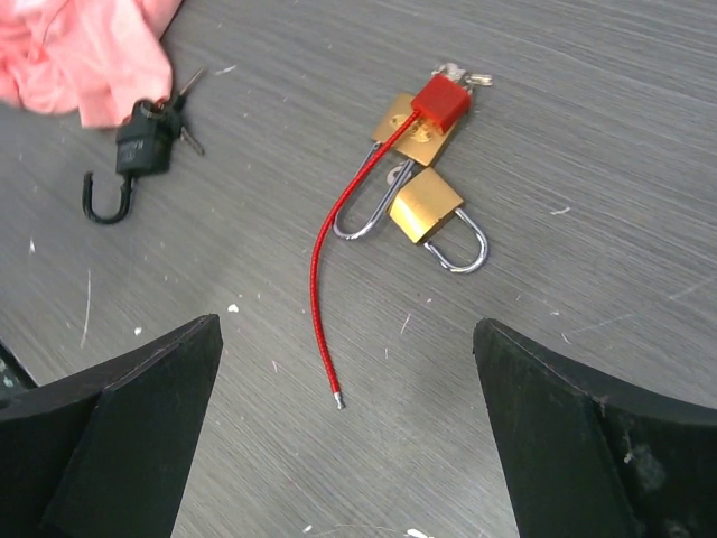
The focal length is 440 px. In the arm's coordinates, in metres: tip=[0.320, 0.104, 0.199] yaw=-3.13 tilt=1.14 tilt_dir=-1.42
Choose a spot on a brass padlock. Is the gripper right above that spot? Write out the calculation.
Brass padlock: at (427, 202)
Where the gripper would land: (426, 357)
Offset right in the picture ≈ 0.009 m
Offset up in the picture ≈ 0.112 m
Picture right, in the arm's axes = (cos(yaw), sin(yaw)) = (cos(-3.13), sin(-3.13)) = (-1.000, -0.012)
Picture up, in the arm's axes = (-sin(yaw), cos(yaw)) = (0.012, -1.000)
Move = offset right · picture right + offset up · picture up = 0.009 · (-1.000, -0.012) + 0.112 · (0.012, -1.000) = (-0.008, -0.112) m
Target = tip + move = (0.320, 0.104) + (-0.008, -0.112) = (0.312, -0.008) m
Distance to move = √((-0.008)² + (-0.112)²) = 0.112 m
Lined up (within 0.02 m)? 0.112 ≥ 0.02, so no
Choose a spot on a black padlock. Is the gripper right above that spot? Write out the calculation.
Black padlock: at (146, 139)
Where the gripper would land: (426, 357)
Offset right in the picture ≈ -0.256 m
Offset up in the picture ≈ 0.209 m
Picture right, in the arm's axes = (cos(yaw), sin(yaw)) = (cos(-3.13), sin(-3.13)) = (-1.000, -0.012)
Picture up, in the arm's axes = (-sin(yaw), cos(yaw)) = (0.012, -1.000)
Move = offset right · picture right + offset up · picture up = -0.256 · (-1.000, -0.012) + 0.209 · (0.012, -1.000) = (0.259, -0.206) m
Target = tip + move = (0.320, 0.104) + (0.259, -0.206) = (0.579, -0.102) m
Distance to move = √(0.259² + (-0.206)²) = 0.331 m
Lined up (within 0.02 m)? 0.331 ≥ 0.02, so no
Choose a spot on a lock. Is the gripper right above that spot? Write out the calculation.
Lock: at (421, 145)
Where the gripper would land: (426, 357)
Offset right in the picture ≈ 0.007 m
Offset up in the picture ≈ 0.159 m
Picture right, in the arm's axes = (cos(yaw), sin(yaw)) = (cos(-3.13), sin(-3.13)) = (-1.000, -0.012)
Picture up, in the arm's axes = (-sin(yaw), cos(yaw)) = (0.012, -1.000)
Move = offset right · picture right + offset up · picture up = 0.007 · (-1.000, -0.012) + 0.159 · (0.012, -1.000) = (-0.005, -0.159) m
Target = tip + move = (0.320, 0.104) + (-0.005, -0.159) = (0.315, -0.055) m
Distance to move = √((-0.005)² + (-0.159)²) = 0.159 m
Lined up (within 0.02 m)? 0.159 ≥ 0.02, so no
